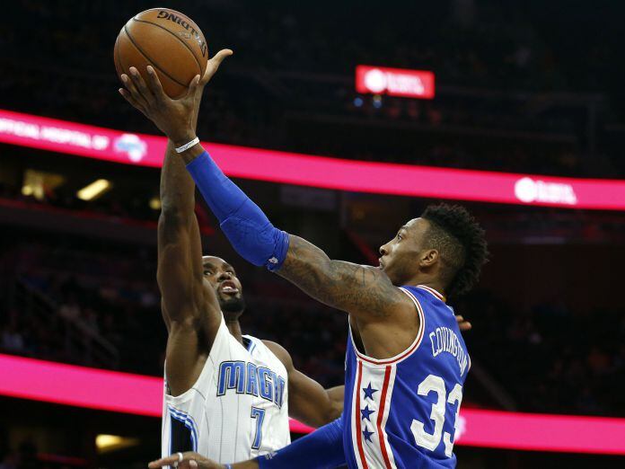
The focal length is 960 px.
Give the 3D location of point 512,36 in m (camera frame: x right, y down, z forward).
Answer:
(5.46, -5.41, 26.15)

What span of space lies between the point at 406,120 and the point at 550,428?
910 cm

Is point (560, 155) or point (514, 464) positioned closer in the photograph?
point (514, 464)

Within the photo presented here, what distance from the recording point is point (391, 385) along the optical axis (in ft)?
10.9

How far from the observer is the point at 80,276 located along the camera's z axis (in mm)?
15819

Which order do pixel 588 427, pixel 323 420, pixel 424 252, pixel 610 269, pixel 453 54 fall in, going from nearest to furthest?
pixel 424 252 < pixel 323 420 < pixel 588 427 < pixel 610 269 < pixel 453 54

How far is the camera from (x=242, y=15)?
24351mm

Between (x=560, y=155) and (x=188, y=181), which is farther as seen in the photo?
(x=560, y=155)

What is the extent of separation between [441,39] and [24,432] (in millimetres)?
15562

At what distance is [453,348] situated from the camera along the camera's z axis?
3.53 metres

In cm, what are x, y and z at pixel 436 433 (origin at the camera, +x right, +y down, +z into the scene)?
(44, 70, 339)

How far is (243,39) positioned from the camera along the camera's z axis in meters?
23.1

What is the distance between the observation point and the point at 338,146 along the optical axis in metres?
21.1

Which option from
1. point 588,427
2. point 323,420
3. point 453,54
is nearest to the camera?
point 323,420

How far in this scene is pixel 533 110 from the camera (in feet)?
75.1

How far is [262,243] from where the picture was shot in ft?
10.3

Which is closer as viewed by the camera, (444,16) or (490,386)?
(490,386)

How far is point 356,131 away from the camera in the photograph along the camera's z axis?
22.1 meters

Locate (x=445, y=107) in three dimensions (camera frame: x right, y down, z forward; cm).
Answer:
(320, -305, 2299)

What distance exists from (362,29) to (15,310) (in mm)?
15059

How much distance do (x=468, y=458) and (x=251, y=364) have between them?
12.8m

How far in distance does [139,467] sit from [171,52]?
1249 centimetres

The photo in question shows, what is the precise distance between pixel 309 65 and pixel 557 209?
6.58m
